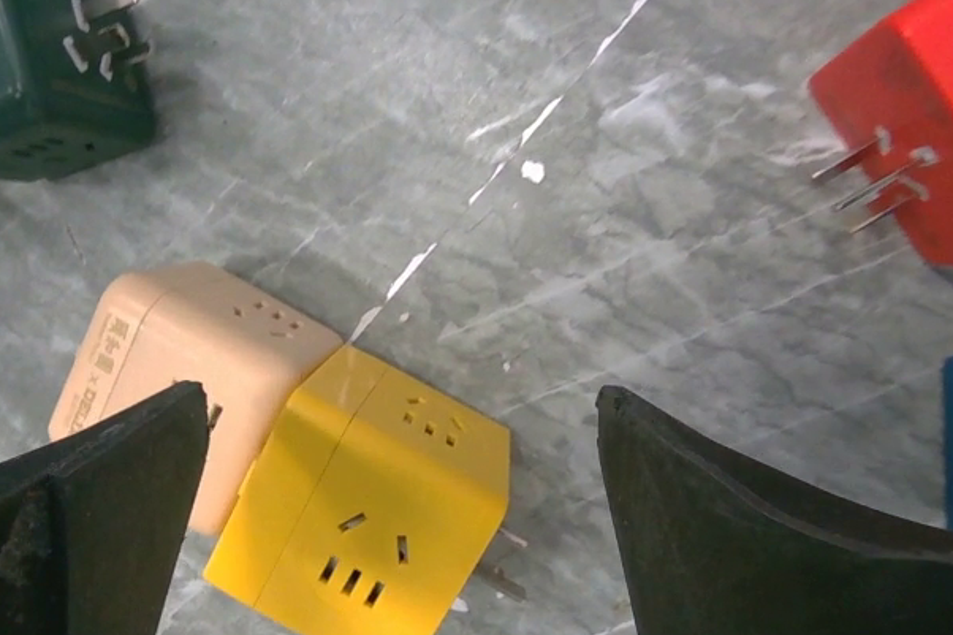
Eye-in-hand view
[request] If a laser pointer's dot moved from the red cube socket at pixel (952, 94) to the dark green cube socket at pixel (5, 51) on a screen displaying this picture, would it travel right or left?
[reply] Left.
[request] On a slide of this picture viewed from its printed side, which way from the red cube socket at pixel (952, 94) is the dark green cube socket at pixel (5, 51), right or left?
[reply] Left.
